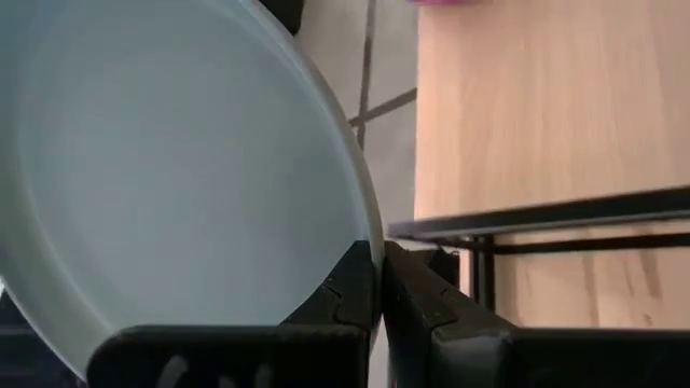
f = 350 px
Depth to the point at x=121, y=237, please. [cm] 14.9 cm
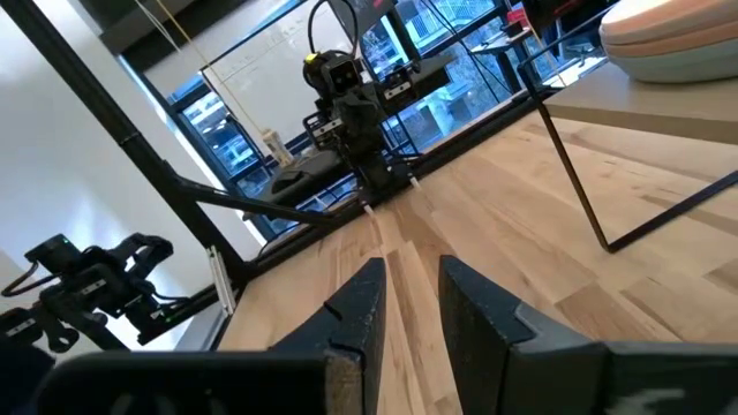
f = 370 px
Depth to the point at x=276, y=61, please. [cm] 321.1 cm
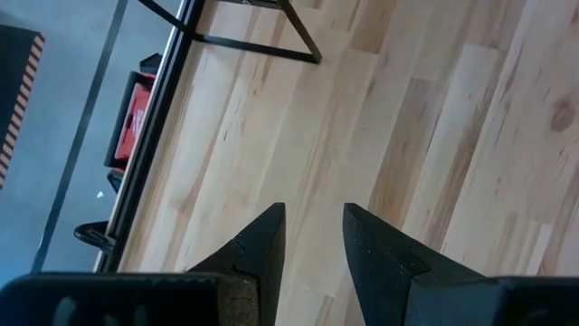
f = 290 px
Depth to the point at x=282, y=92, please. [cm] 39.1 cm
